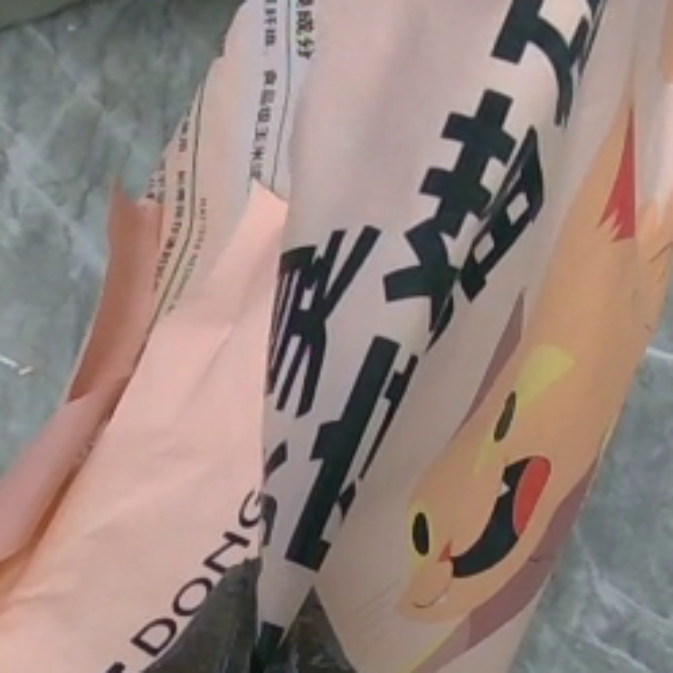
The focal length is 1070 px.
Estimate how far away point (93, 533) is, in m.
0.176
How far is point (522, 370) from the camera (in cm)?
17.4
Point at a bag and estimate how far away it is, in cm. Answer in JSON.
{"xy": [394, 253], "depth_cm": 12.7}
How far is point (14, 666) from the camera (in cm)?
16.5
